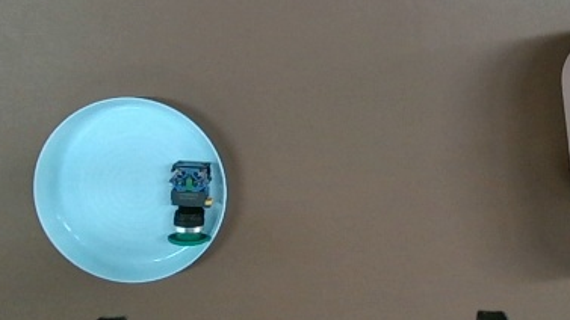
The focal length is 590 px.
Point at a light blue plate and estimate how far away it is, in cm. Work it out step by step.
Pixel: (102, 187)
Edges: (34, 190), (226, 190)
Size in pixels = 226 - 34 = 192 px
Actual size ~ 18.5 cm
Depth = focal length * actual size / size in pixels = 590 * 18.5 / 192 = 56.8 cm
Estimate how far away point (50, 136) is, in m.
0.558
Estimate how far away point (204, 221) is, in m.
0.579
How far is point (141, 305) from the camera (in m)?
0.598
